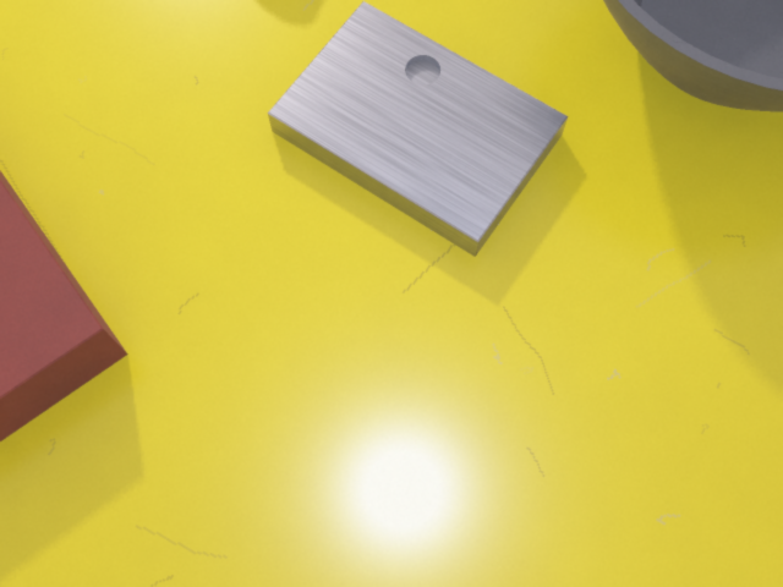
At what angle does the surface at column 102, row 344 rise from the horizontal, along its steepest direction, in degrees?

Around 90°

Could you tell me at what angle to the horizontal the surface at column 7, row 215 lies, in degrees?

Around 0°

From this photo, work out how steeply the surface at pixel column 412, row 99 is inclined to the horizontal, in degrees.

Around 0°

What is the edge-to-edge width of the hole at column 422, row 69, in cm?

Around 1.3 centimeters

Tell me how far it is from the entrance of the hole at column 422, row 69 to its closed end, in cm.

Around 0.4 centimeters

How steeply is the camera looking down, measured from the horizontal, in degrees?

Around 69°

